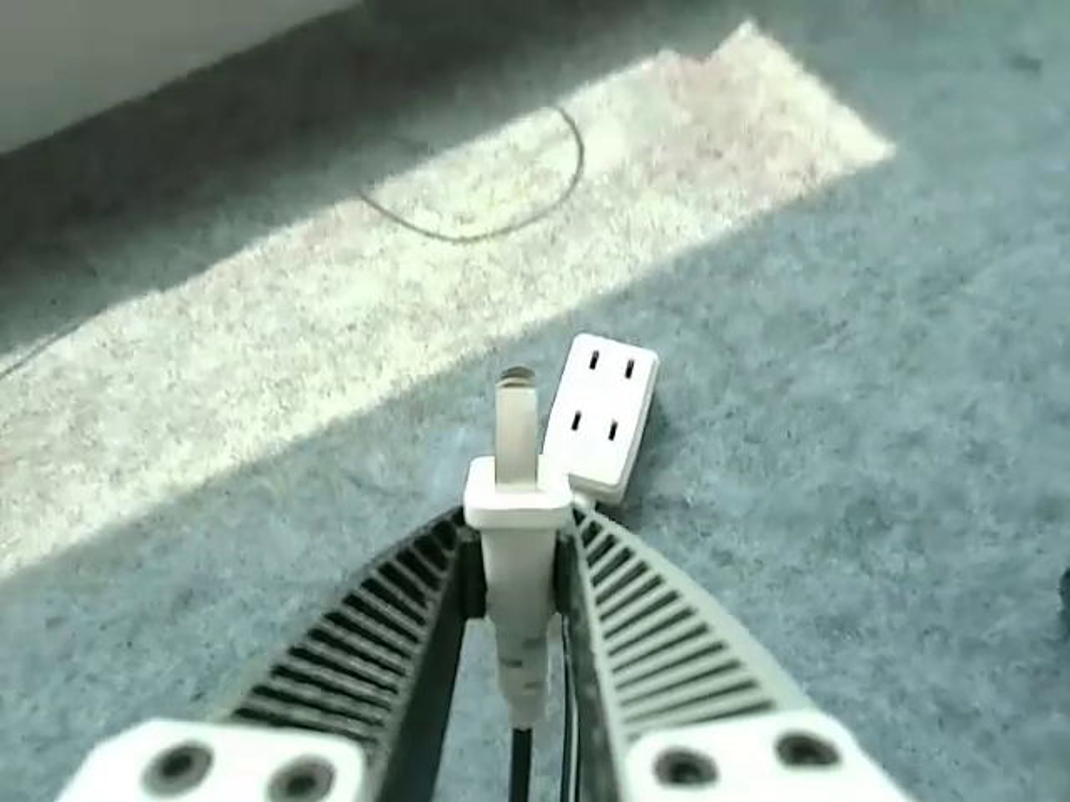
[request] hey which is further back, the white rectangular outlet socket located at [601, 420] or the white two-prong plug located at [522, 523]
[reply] white rectangular outlet socket
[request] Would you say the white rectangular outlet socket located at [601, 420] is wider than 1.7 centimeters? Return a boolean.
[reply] True
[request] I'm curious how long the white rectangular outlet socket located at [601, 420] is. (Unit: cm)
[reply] 5.0
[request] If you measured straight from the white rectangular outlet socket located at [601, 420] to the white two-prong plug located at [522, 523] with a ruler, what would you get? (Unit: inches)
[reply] 5.0
